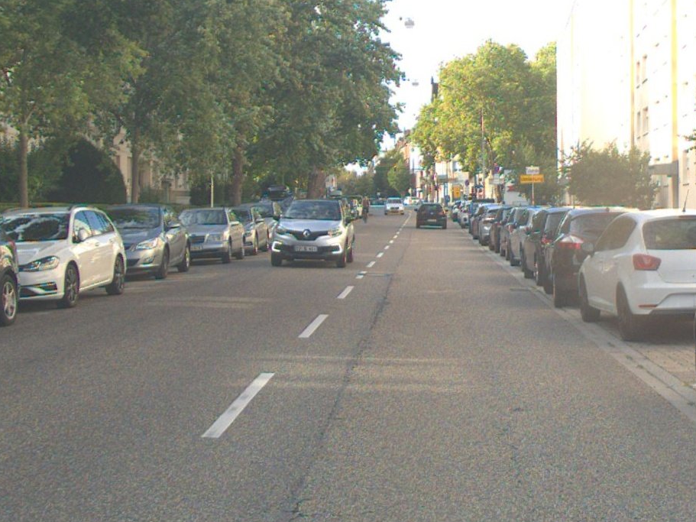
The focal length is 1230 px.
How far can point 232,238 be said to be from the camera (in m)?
32.6

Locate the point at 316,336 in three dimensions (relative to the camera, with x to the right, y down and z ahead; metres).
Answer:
(-0.35, 0.82, 14.33)

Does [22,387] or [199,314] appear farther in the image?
[199,314]

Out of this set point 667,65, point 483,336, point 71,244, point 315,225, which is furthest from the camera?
point 667,65

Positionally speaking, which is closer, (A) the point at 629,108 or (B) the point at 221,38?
(B) the point at 221,38

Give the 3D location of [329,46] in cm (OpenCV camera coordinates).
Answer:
(-106, -1197, 7239)

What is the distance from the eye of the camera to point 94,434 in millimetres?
8368

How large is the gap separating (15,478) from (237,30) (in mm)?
37277

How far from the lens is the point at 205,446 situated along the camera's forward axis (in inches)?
310

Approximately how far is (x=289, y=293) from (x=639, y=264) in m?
8.09

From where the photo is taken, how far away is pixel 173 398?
32.0 feet

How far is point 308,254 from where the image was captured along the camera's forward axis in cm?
2921

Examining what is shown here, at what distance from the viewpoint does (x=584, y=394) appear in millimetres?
9976

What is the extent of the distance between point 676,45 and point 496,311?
132 feet

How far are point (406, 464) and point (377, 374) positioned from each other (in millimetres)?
3880

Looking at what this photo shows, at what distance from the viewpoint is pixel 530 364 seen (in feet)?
39.0

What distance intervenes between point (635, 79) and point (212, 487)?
65994mm

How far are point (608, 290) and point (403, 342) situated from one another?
117 inches

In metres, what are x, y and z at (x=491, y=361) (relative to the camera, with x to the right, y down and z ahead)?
(1.41, 0.94, 12.04)

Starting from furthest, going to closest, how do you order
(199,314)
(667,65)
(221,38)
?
(667,65) > (221,38) > (199,314)

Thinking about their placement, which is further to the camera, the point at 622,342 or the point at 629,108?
the point at 629,108

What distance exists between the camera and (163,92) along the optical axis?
43.7 metres

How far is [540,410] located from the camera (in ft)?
30.4
